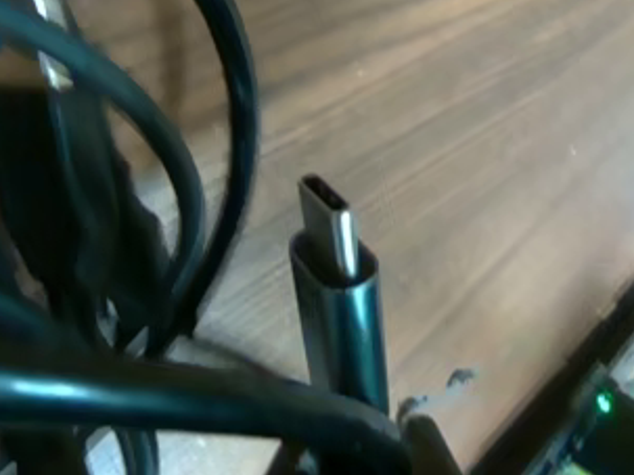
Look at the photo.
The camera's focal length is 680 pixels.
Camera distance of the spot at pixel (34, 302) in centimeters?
around 11.4 centimeters
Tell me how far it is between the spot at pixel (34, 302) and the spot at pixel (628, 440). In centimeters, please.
around 41.8 centimeters
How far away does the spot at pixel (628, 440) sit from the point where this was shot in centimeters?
around 42.9 centimeters
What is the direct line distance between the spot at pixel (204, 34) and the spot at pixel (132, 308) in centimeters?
around 5.1 centimeters
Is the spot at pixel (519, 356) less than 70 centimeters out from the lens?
yep
